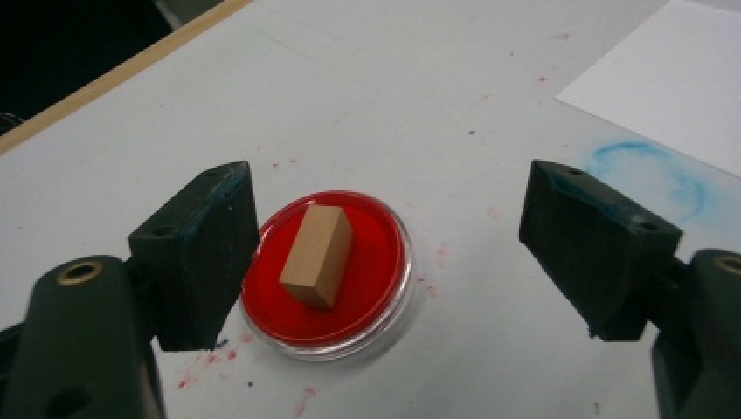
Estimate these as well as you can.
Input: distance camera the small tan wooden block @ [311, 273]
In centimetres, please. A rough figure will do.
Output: The camera is 14 centimetres from the small tan wooden block @ [311, 273].
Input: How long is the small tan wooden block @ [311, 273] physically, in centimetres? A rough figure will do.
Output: About 4 centimetres.
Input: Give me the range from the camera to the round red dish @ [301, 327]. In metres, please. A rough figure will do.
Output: Roughly 0.15 metres from the viewpoint.
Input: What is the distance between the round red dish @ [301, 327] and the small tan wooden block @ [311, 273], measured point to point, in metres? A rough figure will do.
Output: Somewhere around 0.03 metres.
